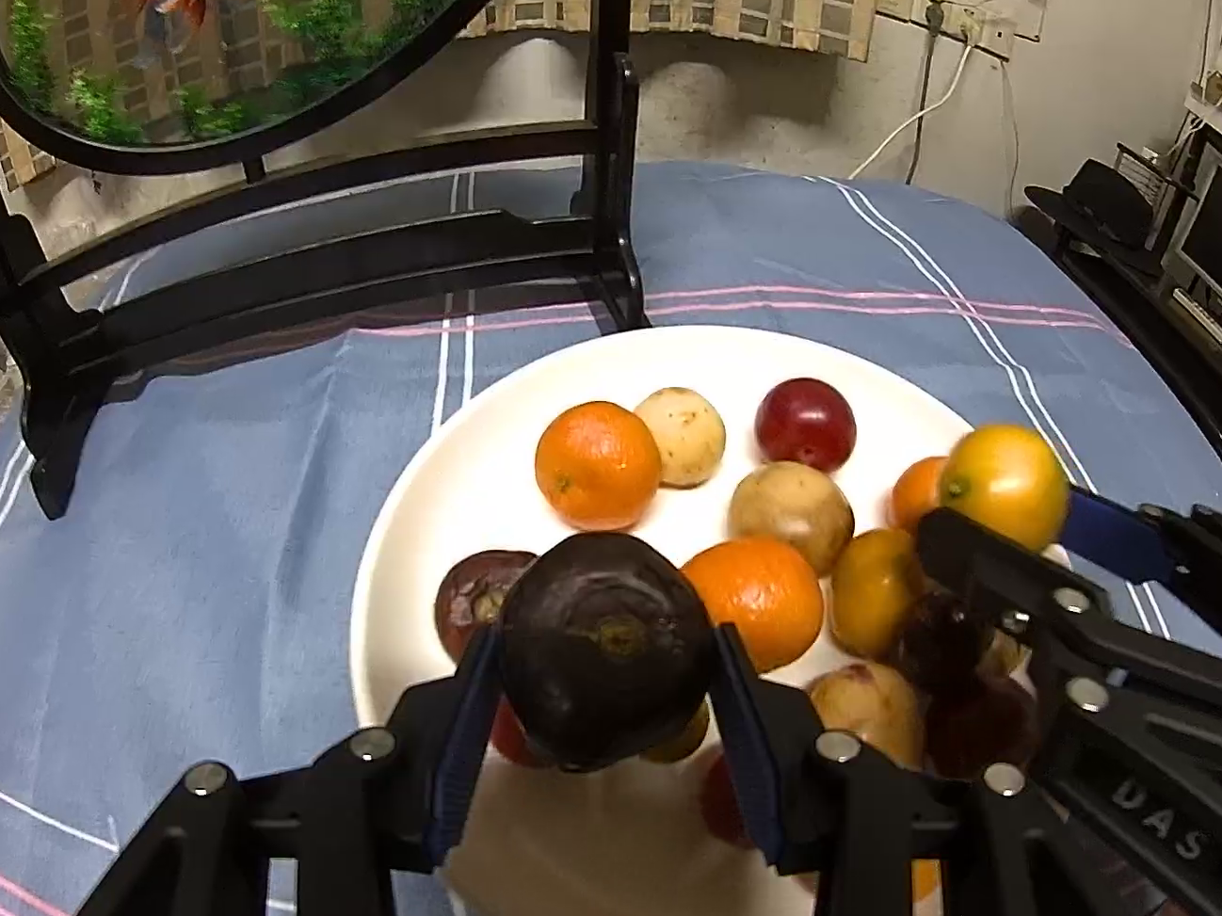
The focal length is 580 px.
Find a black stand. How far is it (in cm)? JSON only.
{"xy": [391, 261], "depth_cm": 26.3}
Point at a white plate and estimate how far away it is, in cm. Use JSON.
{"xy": [604, 873], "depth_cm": 13.5}
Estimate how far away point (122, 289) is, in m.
0.332
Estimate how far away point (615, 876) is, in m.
0.134
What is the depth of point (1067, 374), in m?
0.274
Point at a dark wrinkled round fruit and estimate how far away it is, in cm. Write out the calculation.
Pixel: (474, 588)
Edges: (442, 644), (501, 549)
Size in the image = sqrt((501 - 442)^2 + (644 - 549)^2) = 112 px
Actual size: about 3.5 cm
Distance = focal length * actual size / size in the image = 580 * 3.5 / 112 = 18.1 cm
